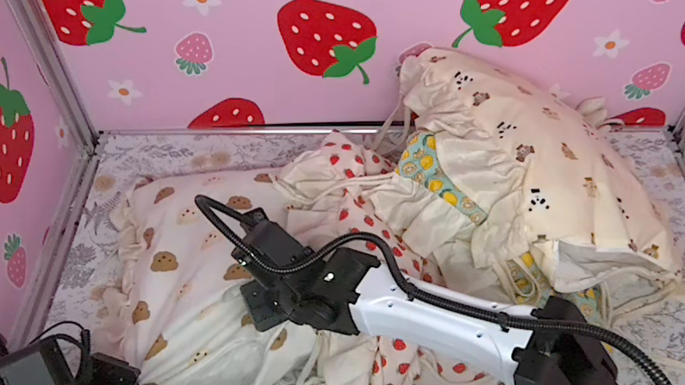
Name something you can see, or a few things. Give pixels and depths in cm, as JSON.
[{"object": "beige animal print pillow", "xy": [557, 183], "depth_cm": 87.2}]
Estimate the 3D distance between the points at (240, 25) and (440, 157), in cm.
45.3
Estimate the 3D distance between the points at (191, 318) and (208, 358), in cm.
5.8
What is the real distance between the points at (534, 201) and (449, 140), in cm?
15.4
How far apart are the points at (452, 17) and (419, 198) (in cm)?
37.3
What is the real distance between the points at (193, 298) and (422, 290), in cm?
38.1
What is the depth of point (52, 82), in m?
1.13
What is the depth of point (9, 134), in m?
1.01
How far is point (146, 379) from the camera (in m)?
0.82
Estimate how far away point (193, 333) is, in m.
0.85
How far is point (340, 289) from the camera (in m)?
0.64
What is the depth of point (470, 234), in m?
0.91
